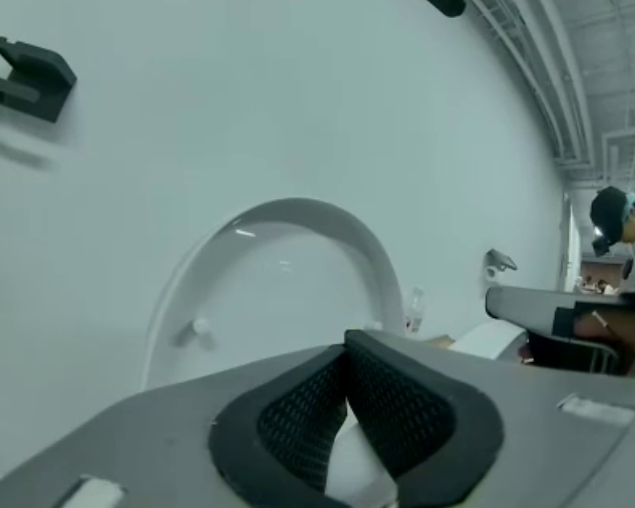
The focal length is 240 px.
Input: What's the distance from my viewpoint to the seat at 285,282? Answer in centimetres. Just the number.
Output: 30.5
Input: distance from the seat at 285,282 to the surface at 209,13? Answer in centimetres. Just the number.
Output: 56.1
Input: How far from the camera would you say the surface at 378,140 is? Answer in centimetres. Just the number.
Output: 61.4
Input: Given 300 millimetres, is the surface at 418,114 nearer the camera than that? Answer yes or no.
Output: No
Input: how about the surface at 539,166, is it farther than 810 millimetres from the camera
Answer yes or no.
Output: Yes
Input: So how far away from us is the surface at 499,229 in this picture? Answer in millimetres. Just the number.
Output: 1102
